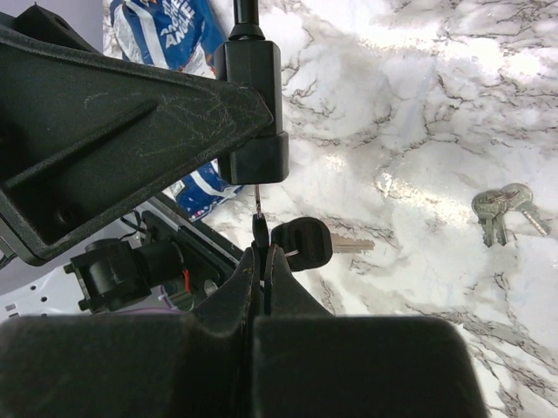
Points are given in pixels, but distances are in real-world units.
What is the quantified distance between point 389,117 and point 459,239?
0.111m

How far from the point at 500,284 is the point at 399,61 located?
185mm

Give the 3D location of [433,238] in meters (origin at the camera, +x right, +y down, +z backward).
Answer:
(0.123, 0.022, -0.276)

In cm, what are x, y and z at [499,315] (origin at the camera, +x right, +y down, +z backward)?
(16.5, 8.0, -25.7)

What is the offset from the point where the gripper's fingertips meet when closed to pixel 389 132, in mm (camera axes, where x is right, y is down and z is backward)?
(95, -84, -132)

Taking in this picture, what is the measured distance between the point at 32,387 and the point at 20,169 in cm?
9.8

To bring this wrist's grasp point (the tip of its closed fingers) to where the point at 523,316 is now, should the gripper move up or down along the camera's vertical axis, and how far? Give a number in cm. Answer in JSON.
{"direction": "down", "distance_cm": 5.7}

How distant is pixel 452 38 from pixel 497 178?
104mm

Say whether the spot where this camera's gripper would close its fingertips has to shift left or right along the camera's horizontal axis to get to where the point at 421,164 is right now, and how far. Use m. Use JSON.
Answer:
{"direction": "right", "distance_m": 0.117}

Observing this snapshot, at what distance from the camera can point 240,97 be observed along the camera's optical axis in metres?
0.107

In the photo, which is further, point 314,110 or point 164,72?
point 314,110

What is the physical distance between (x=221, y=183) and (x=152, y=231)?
247 mm

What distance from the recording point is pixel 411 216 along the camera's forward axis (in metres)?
0.284

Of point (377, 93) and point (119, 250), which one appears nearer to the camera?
point (377, 93)

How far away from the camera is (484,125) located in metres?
0.237

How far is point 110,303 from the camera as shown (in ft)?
1.356

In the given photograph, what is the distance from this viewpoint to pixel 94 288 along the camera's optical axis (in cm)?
40.1

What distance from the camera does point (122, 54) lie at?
0.476 meters

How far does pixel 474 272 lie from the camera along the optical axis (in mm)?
261

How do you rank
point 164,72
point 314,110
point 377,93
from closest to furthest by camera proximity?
point 164,72 < point 377,93 < point 314,110

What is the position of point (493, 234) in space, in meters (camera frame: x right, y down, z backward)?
(0.155, 0.017, -0.247)

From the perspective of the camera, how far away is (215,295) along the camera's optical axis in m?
0.094

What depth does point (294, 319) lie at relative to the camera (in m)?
0.035

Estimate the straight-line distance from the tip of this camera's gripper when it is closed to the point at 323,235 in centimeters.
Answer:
3.9

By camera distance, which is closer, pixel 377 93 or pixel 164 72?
pixel 164 72

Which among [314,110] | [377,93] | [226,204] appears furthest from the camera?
[226,204]

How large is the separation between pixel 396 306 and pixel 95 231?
27.4cm
